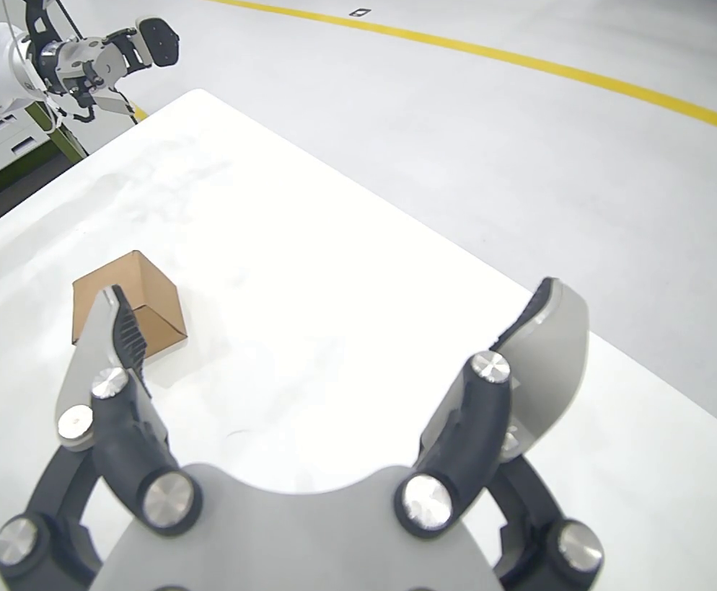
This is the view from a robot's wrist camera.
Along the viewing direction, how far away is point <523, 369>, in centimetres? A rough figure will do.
9 centimetres

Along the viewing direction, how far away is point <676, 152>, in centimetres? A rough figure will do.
120 centimetres

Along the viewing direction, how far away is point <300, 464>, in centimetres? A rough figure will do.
31 centimetres

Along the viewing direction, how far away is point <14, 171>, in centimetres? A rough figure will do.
81 centimetres

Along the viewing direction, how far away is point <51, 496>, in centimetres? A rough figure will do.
6 centimetres

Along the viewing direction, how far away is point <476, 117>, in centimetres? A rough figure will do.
142 centimetres

